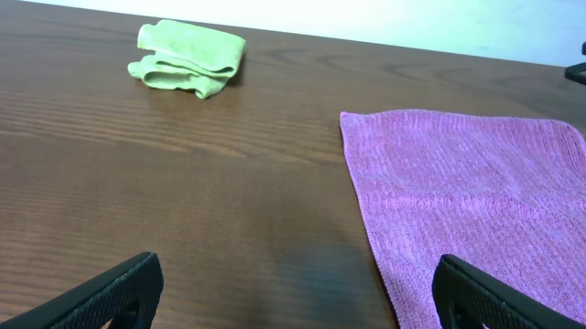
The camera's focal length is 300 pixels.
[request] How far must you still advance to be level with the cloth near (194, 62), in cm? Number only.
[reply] 32.1
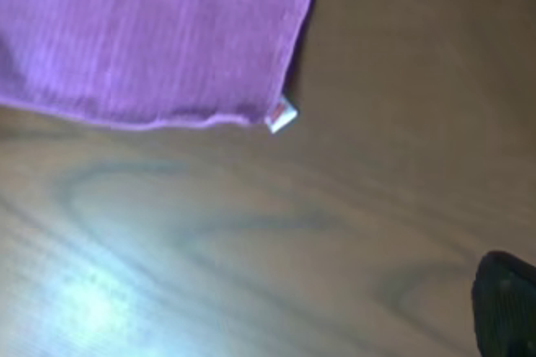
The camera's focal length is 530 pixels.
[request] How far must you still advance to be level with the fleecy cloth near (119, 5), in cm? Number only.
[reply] 32.0
